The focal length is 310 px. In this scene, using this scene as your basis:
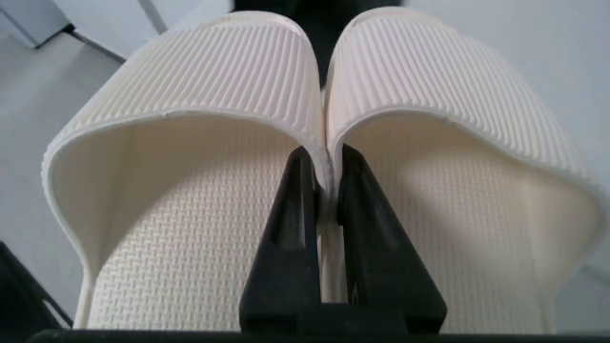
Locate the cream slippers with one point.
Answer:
[191,191]

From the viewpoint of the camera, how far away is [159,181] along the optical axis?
0.486 feet

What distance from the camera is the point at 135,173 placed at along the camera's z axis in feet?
0.48
